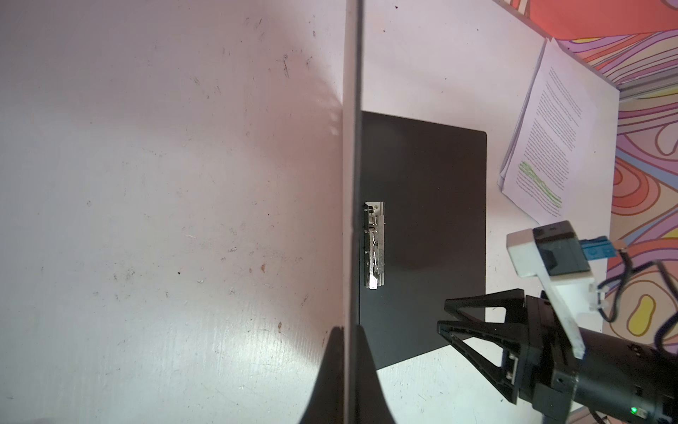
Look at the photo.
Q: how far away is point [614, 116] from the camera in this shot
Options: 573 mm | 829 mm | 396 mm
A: 573 mm
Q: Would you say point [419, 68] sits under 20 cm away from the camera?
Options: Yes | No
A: No
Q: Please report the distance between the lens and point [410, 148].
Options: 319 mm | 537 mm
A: 319 mm
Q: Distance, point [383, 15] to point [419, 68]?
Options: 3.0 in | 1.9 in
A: 3.0 in
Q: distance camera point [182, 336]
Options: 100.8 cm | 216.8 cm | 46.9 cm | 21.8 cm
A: 21.8 cm
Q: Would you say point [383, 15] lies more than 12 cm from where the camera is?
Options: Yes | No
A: Yes
